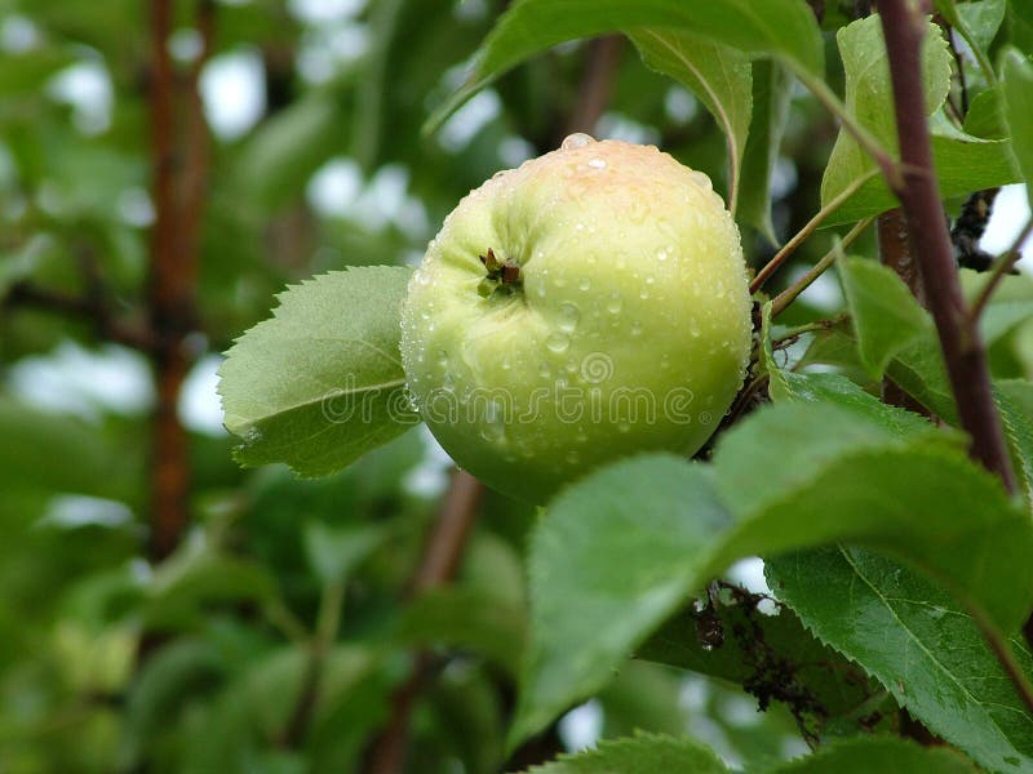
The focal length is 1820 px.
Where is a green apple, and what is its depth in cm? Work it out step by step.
Position in the image: (577, 317)
Edges: (438, 439), (717, 196)
Span in pixels = sqrt((717 - 438)^2 + (439 - 196)^2) = 370 px
Real span: about 6.8 cm
Depth = focal length * real span / span in pixels = 1820 * 6.8 / 370 = 33.4 cm
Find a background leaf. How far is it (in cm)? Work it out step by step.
Position in the image: (320, 373)
Edges: (256, 463), (395, 267)
Span in pixels = sqrt((395 - 256)^2 + (463 - 267)^2) = 240 px
Real span: about 4.9 cm
Depth = focal length * real span / span in pixels = 1820 * 4.9 / 240 = 37.2 cm
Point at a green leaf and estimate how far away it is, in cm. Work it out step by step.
Position in the image: (611, 603)
Edges: (510, 739), (683, 461)
Span in pixels = sqrt((683 - 510)^2 + (739 - 461)^2) = 327 px
Real span: about 4.8 cm
Depth = focal length * real span / span in pixels = 1820 * 4.8 / 327 = 26.7 cm
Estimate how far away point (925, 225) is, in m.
0.295
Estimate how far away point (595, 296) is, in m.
0.330
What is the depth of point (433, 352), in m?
0.344
